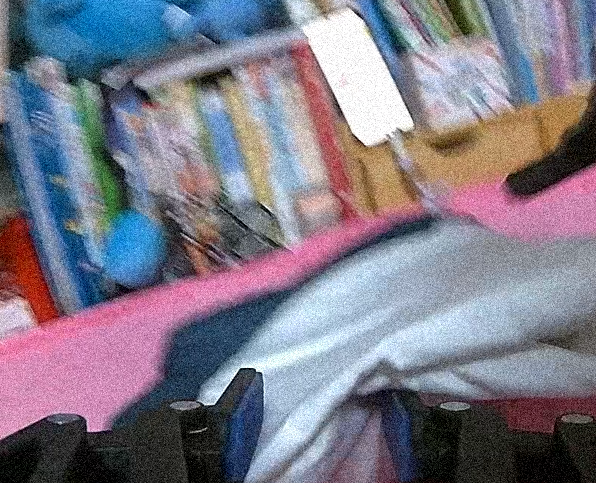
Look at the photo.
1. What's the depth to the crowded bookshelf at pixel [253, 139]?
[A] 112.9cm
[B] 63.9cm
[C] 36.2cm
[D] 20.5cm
B
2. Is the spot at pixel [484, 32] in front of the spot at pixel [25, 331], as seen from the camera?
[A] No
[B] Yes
A
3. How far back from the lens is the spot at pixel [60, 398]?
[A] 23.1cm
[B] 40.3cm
B
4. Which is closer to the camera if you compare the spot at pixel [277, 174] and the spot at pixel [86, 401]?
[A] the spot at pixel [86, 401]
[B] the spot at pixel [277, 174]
A
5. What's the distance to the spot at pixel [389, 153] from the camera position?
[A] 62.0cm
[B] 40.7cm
A
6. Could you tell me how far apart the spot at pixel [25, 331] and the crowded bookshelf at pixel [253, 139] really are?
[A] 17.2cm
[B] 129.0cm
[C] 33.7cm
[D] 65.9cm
C
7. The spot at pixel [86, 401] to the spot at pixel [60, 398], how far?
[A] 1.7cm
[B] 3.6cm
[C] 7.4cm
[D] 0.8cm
B
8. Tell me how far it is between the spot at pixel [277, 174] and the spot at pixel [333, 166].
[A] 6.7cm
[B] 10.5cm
A
